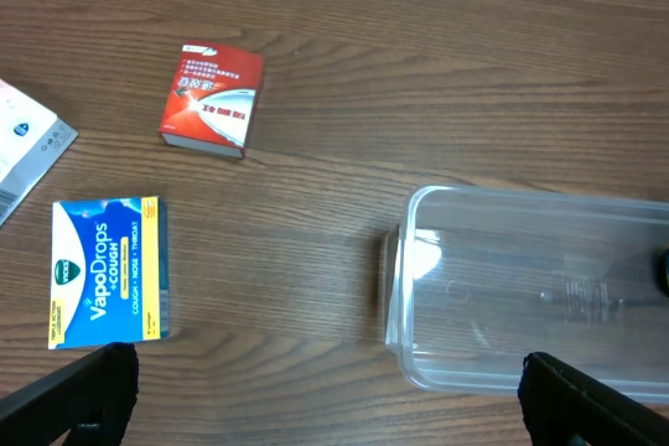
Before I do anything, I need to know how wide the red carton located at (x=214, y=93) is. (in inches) 2.8
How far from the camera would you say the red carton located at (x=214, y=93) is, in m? 0.336
